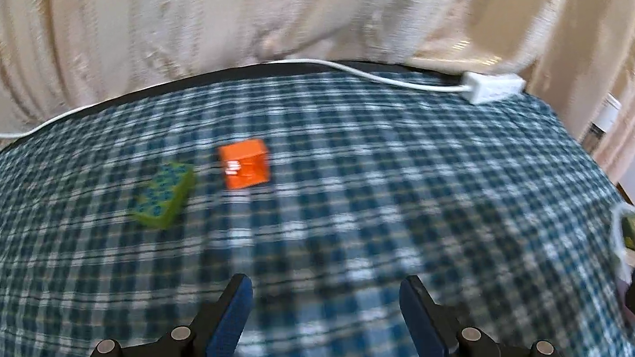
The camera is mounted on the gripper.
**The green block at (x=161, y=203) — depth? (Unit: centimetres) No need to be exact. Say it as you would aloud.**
Eighteen centimetres

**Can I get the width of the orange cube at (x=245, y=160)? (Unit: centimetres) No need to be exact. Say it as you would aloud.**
Three centimetres

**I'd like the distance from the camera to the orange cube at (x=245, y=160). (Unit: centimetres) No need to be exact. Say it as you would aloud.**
Twenty centimetres

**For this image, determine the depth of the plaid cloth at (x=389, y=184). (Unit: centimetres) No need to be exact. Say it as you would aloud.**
Twenty-three centimetres

